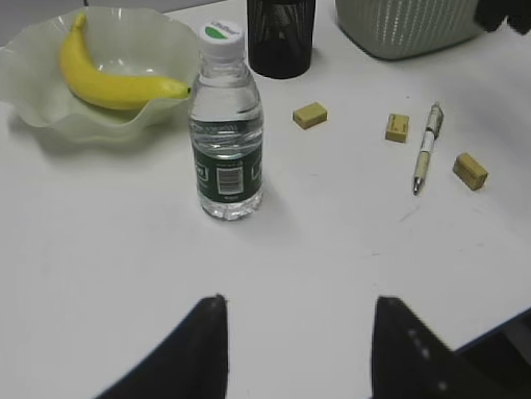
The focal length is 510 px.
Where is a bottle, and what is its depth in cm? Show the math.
Pixel: (226, 105)
Opposite edges: (190, 120), (262, 120)
Span in pixels = 262 - 190 = 72 px
Actual span: about 5.4 cm
Distance from the camera = focal length * actual span / span in pixels = 510 * 5.4 / 72 = 38.2 cm
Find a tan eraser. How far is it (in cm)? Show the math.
Pixel: (469, 170)
Opposite edges: (457, 158), (482, 184)
Span in pixels = sqrt((482 - 457)^2 + (184 - 158)^2) = 36 px
Actual span: about 3.4 cm
Distance from the camera = focal length * actual span / span in pixels = 510 * 3.4 / 36 = 48.2 cm
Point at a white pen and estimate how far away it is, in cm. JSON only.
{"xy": [431, 131], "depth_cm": 54.1}
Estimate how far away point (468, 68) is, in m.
0.63
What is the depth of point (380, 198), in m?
0.48
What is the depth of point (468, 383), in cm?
8.1
